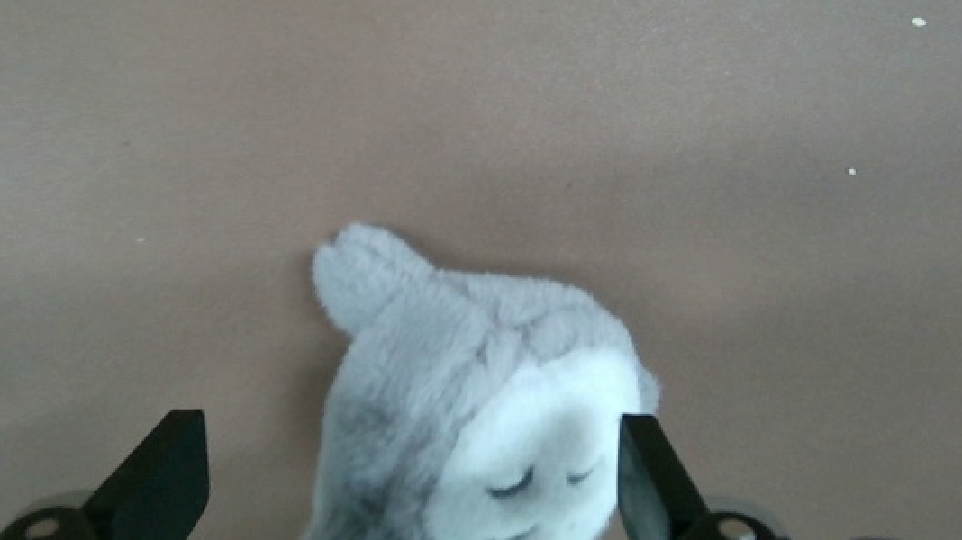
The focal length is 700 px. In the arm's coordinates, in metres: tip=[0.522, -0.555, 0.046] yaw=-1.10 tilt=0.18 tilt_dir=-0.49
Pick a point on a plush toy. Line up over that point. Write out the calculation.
Plush toy: at (480, 461)
Spot straight below the gripper: (412, 453)
Offset right in the image ≈ 0.013 m
Offset up in the image ≈ 0.005 m
Image right, in the arm's axes = (cos(yaw), sin(yaw)) = (cos(-1.10), sin(-1.10)) = (0.454, -0.891)
Image up, in the arm's axes = (-sin(yaw), cos(yaw)) = (0.891, 0.454)
Move = offset right × image right + offset up × image up = 0.013 × (0.454, -0.891) + 0.005 × (0.891, 0.454) = (0.010, -0.009) m
Target = tip + move = (0.522, -0.555) + (0.010, -0.009) = (0.532, -0.564) m
Length of the move = √(0.010² + (-0.009)²) = 0.013 m
Lined up before moving (within 0.02 m)? 0.013 < 0.02, so yes
